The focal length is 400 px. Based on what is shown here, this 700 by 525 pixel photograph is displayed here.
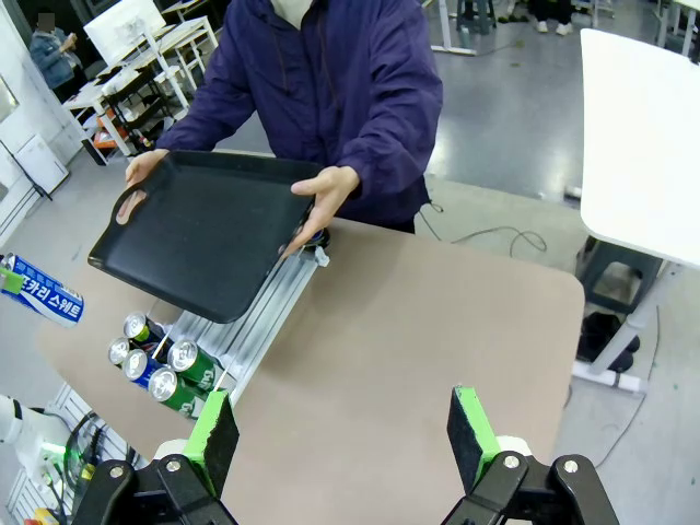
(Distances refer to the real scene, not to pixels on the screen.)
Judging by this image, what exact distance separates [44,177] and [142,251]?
3641 mm

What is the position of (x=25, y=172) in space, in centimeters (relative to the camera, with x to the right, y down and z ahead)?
(-309.6, -95.6, 278.4)

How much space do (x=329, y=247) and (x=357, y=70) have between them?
0.34m

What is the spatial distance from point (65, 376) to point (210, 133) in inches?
25.73

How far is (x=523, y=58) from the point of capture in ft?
8.81

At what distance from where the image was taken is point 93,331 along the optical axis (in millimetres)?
794

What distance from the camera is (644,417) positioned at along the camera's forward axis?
3.806ft

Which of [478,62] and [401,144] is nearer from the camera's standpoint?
[401,144]

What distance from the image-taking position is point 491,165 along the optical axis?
2050 mm

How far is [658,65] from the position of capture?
962 millimetres

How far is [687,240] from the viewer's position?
601mm

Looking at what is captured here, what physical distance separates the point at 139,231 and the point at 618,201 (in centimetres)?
94.9

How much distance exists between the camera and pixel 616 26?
110.01 inches

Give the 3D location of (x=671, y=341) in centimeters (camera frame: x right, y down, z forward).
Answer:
(136.0, 29.4, 128.0)

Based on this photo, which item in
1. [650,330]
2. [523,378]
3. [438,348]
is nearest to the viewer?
[523,378]

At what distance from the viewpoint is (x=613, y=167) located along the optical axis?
0.75m

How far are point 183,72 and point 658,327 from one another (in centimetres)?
385.5

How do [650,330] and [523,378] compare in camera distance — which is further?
[650,330]

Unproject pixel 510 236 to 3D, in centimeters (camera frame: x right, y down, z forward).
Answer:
(74.6, -16.8, 176.0)

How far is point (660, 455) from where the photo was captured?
1054mm

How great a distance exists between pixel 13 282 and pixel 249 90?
61.8 centimetres

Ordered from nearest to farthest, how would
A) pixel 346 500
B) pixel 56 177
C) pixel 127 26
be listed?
pixel 346 500 < pixel 127 26 < pixel 56 177
